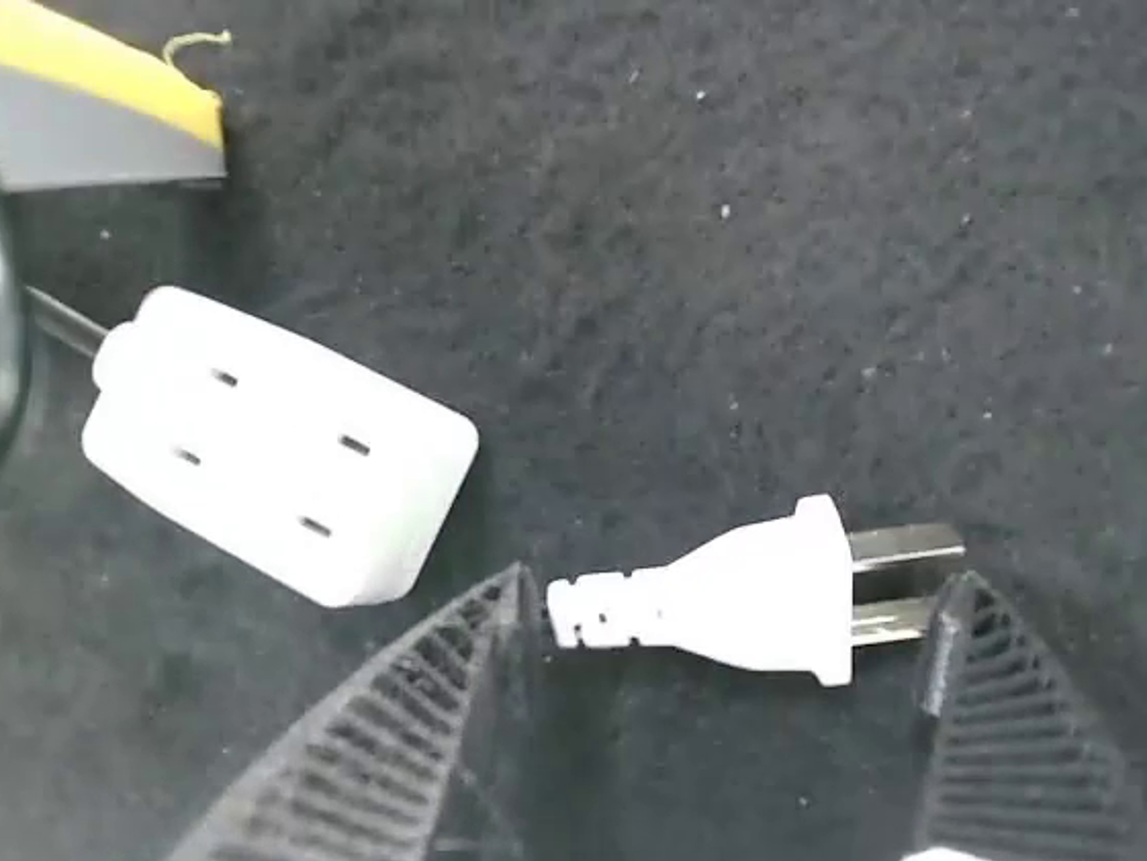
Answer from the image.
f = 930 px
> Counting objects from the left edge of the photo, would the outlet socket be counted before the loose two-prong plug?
yes
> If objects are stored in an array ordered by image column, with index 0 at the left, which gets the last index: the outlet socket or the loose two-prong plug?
the loose two-prong plug
